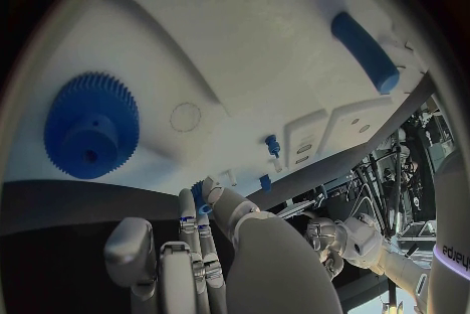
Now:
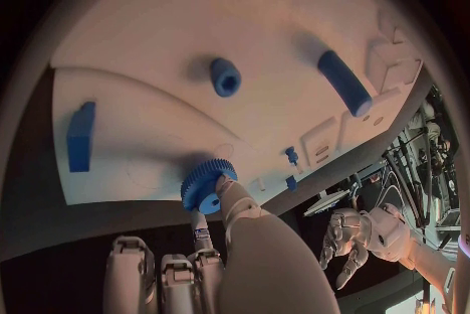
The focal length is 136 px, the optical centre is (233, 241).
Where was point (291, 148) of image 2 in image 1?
[273, 137]
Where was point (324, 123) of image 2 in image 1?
[314, 114]
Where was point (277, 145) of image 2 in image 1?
[258, 128]
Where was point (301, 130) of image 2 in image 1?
[289, 115]
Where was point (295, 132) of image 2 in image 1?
[281, 116]
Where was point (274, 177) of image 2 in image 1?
[247, 173]
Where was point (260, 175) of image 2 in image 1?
[232, 166]
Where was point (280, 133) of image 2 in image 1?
[265, 111]
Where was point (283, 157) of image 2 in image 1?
[262, 147]
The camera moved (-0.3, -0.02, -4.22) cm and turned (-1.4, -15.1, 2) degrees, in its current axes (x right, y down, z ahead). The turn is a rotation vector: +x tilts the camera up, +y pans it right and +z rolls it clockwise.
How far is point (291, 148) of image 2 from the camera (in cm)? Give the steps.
Match in image 1: (273, 137)
Lens distortion: too large to triangulate
Depth ≈ 16.0 cm
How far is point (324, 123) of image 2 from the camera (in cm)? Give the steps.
Match in image 1: (314, 114)
Lens distortion: too large to triangulate
Depth ≈ 12.3 cm
